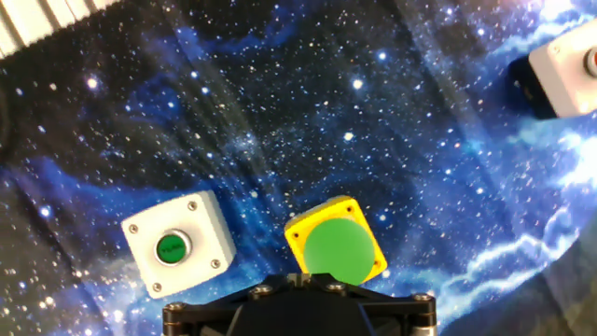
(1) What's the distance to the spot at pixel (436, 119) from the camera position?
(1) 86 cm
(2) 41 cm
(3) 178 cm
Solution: 2
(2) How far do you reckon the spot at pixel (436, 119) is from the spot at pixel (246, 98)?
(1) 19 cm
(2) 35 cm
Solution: 1
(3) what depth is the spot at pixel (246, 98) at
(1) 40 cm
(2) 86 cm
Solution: 1
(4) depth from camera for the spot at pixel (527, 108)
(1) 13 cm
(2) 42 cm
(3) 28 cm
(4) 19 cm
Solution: 2
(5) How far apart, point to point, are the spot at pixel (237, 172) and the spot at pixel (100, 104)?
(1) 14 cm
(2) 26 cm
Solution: 1
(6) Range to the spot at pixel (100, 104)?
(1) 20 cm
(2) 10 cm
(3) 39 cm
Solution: 3
